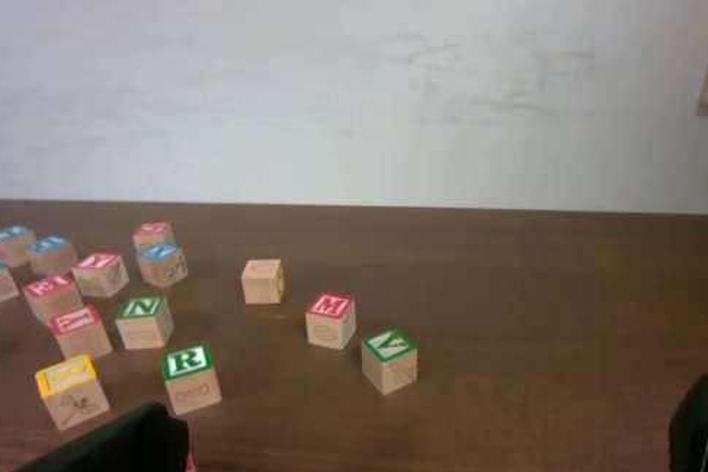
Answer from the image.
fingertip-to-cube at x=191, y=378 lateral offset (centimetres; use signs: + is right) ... -14.2
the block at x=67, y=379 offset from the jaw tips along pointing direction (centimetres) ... 17.0
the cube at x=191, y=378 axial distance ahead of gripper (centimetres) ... 17.7
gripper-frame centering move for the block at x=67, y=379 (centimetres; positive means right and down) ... (-22.0, 12.6)
